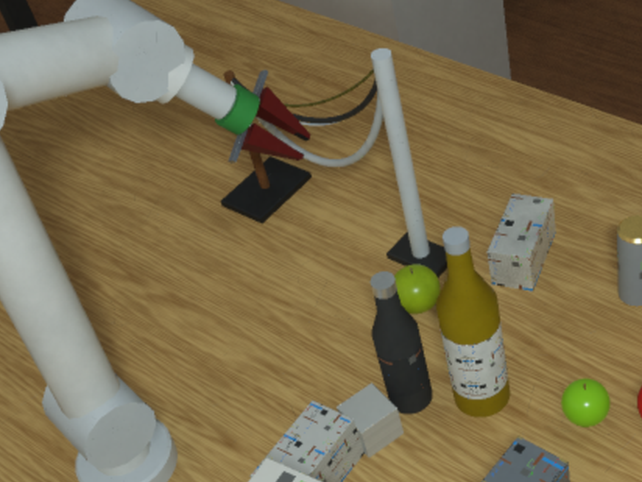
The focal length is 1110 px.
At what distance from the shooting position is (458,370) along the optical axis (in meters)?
1.390

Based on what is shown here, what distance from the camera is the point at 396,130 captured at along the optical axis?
4.898ft

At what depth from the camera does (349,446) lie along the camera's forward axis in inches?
55.47

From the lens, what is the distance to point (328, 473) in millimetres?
1384

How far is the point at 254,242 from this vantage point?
1.781 meters

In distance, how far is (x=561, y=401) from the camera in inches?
54.88

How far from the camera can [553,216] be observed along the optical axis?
1.632 meters

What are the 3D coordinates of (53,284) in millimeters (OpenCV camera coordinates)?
(-289, 48, 1252)

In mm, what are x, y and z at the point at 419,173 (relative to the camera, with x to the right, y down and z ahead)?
(162, -110, 1819)

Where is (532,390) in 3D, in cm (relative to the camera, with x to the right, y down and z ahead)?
(28.1, 20.0, 146.0)

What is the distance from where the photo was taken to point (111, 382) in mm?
1381

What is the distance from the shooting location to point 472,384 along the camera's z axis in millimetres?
1400
